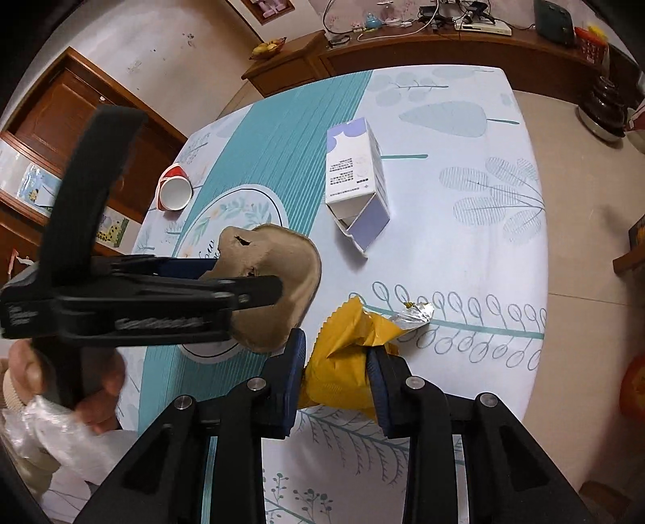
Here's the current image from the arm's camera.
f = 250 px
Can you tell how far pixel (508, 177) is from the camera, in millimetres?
150 millimetres.
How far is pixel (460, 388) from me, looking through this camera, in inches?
5.0 inches.
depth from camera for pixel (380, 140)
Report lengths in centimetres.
21.1 centimetres.
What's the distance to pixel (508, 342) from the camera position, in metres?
0.123 metres.
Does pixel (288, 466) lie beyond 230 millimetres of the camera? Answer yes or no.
No.
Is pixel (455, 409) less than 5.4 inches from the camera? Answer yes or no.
Yes.
